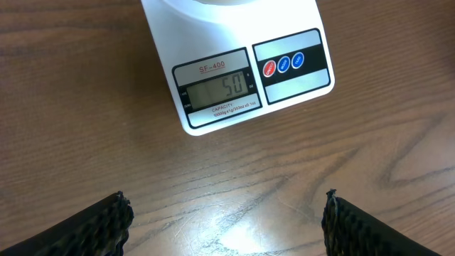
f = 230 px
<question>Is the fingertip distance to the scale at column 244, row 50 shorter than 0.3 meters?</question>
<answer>Yes</answer>
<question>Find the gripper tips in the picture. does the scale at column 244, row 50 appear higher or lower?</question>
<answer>Higher</answer>
